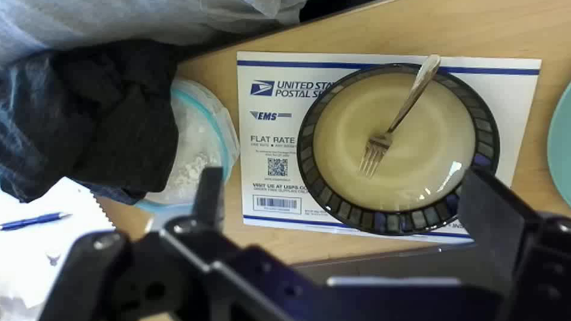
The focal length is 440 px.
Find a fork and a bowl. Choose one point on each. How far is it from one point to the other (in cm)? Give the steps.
Fork: pixel (378, 142), depth ≈ 51.3 cm
Bowl: pixel (400, 203), depth ≈ 53.4 cm
Gap in the image plane ≈ 8.1 cm
Depth gap = 53.4 - 51.3 = 2.1 cm
Straight-line distance = √(gap in the image plane² + depth gap²) = √(8.1² + 2.1²) = 8.4 cm
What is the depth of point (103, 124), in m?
0.41
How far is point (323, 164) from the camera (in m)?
0.54
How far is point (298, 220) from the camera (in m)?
0.58
